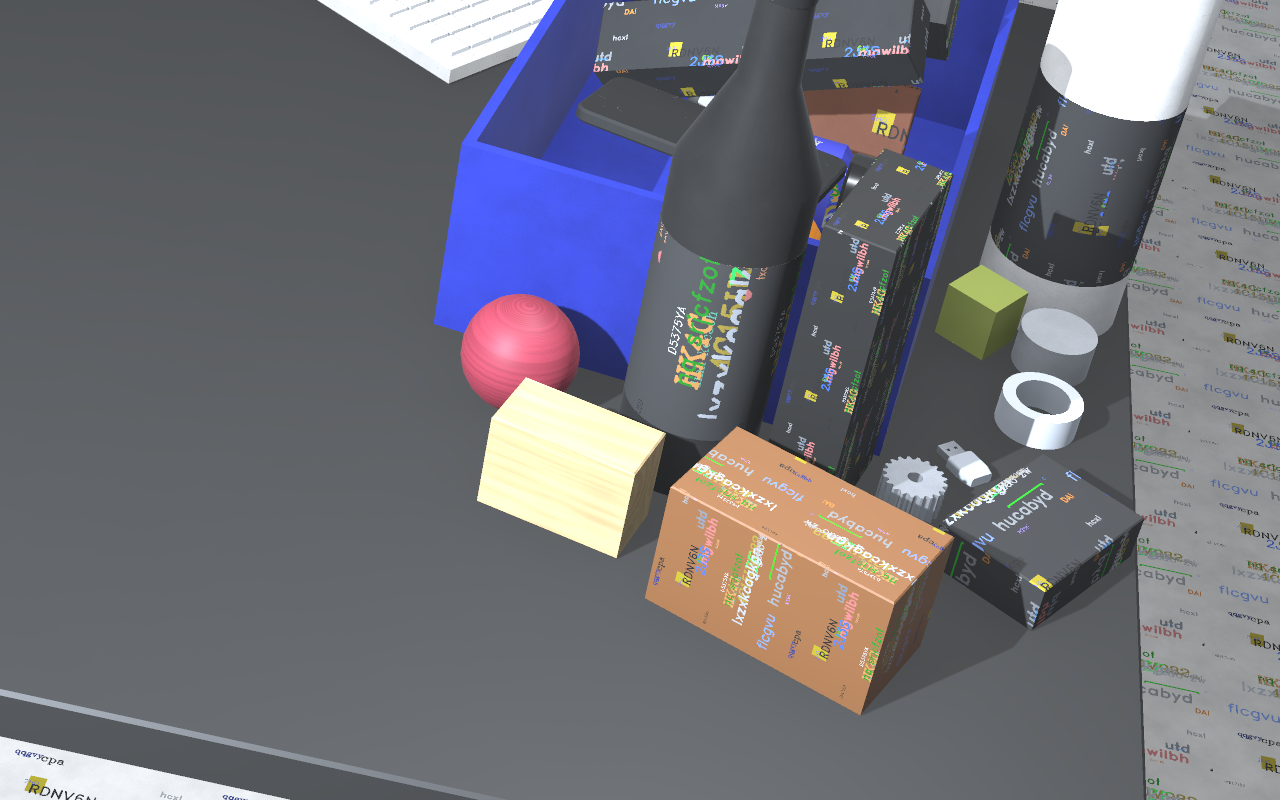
Looking through the camera, the box at (716,33) is about 1.6m away.
The USB stick at (964,464) is at a depth of 1.5m.
Measured from the camera, the gear at (913,487) is 1.4m away.
Depth comparison of the spot at (1050,0) and the spot at (982,585): the farther is the spot at (1050,0).
The spot at (169,48) is at a depth of 1.7m.
The Euclidean distance from the box at (716,33) to the USB stick at (964,464) measures 0.3m.
The depth of the spot at (895,774) is 1.3m.
Along the camera's viewing axis, the spot at (607,480) is 1.3m out.
